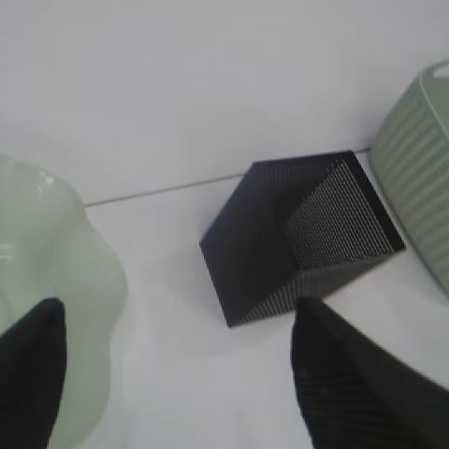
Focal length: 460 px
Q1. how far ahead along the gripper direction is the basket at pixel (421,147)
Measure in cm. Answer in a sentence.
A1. The forward offset of the basket at pixel (421,147) from the gripper's fingertips along the approach axis is 25.8cm.

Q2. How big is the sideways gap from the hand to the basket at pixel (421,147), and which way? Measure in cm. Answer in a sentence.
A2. The left/right gap between the gripper fingers and the basket at pixel (421,147) measures 19.2cm right.

